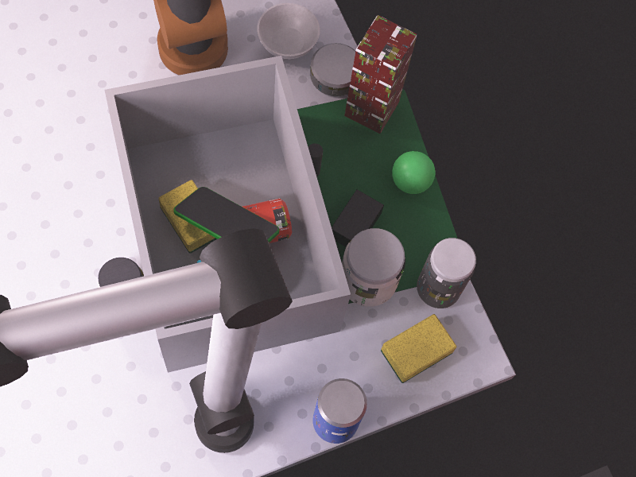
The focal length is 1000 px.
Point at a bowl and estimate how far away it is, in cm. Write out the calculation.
Pixel: (288, 30)
Edges: (257, 31), (319, 31)
Apparent size = 319 - 257 = 62 px
Physical size: about 10.2 cm
Distance = focal length * physical size / apparent size = 1000 * 10.2 / 62 = 164.5 cm
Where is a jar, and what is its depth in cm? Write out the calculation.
Pixel: (446, 273)
Edges: (425, 262), (466, 283)
Apparent size = sqrt((466 - 425)^2 + (283 - 262)^2) = 46 px
Physical size: about 6.5 cm
Distance = focal length * physical size / apparent size = 1000 * 6.5 / 46 = 141.3 cm
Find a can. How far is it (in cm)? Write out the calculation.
Pixel: (332, 68)
Edges: (326, 94), (335, 43)
Apparent size = sqrt((335 - 326)^2 + (94 - 43)^2) = 52 px
Physical size: about 8.7 cm
Distance = focal length * physical size / apparent size = 1000 * 8.7 / 52 = 167.3 cm
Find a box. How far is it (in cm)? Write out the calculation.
Pixel: (356, 217)
Edges: (341, 243), (371, 198)
Apparent size = sqrt((371 - 341)^2 + (243 - 198)^2) = 54 px
Physical size: about 8.4 cm
Distance = focal length * physical size / apparent size = 1000 * 8.4 / 54 = 155.6 cm
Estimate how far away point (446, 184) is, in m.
2.468
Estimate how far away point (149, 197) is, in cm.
154.9
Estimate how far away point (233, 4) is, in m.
1.696
